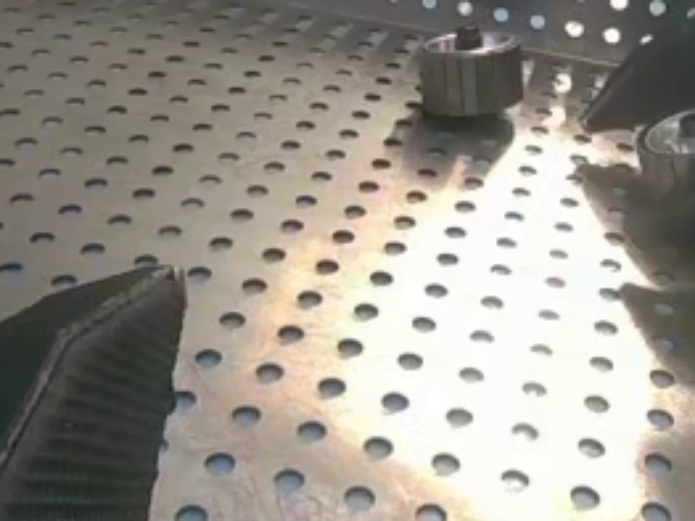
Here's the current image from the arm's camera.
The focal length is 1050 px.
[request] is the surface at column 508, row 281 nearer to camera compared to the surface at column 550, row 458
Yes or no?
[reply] no
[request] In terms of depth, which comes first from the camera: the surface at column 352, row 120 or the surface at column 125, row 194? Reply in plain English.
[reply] The surface at column 125, row 194 is closer.
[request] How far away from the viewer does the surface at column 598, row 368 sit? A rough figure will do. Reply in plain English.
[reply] About 25cm.
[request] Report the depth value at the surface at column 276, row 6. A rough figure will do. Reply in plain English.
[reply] It's about 42cm away.
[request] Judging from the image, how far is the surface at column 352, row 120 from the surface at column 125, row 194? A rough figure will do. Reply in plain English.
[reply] Close to 9cm.
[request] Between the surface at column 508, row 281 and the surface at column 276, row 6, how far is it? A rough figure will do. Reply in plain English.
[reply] Looks like 20cm.
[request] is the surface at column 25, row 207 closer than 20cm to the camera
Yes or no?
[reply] no
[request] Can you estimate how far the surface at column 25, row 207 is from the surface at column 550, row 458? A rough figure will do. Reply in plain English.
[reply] 16cm
